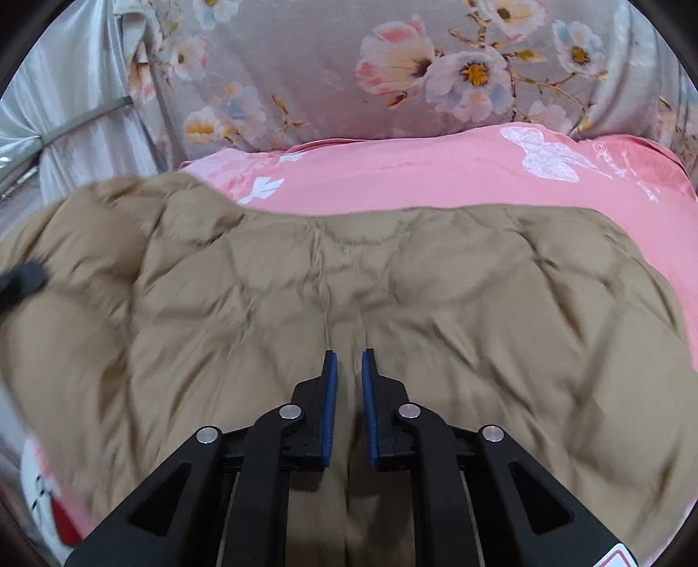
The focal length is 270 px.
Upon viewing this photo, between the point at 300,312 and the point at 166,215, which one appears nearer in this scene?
the point at 300,312

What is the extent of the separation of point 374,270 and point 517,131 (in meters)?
0.59

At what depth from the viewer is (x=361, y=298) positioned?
0.17 metres

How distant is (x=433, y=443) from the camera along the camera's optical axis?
0.06 m

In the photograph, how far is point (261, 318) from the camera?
163 mm

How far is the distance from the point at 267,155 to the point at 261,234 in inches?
23.13

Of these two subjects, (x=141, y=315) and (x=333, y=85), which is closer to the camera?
(x=141, y=315)

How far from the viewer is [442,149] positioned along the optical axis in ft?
1.43

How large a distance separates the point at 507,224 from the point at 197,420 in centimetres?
23.4

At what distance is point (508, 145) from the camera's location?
1.409 ft

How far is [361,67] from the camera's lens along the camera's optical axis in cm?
43.1

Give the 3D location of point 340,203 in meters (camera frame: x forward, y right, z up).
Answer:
(0.396, -0.014, 0.134)

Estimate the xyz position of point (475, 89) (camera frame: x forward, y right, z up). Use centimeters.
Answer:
(43.6, 28.5, 46.3)

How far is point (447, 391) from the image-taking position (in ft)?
0.36

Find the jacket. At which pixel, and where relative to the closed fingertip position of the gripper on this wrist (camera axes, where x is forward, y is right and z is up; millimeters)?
[392,305], offset (26, 23, 29)

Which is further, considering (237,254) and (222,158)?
(222,158)

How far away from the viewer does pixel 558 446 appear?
0.248ft
